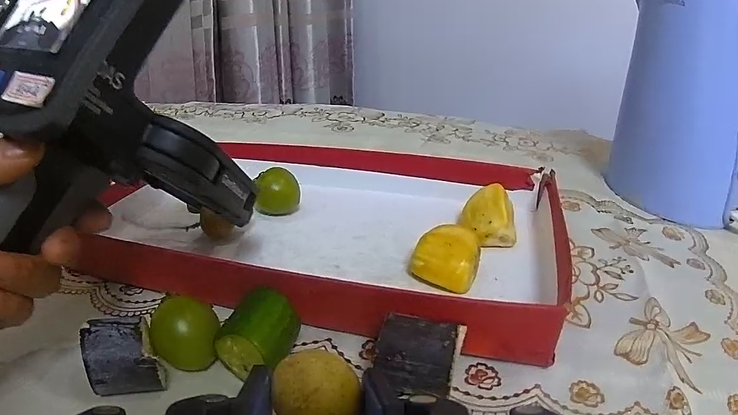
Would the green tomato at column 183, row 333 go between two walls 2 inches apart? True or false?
true
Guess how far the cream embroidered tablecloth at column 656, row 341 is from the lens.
~8.6 inches
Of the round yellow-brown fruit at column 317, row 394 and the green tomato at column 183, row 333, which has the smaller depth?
the round yellow-brown fruit
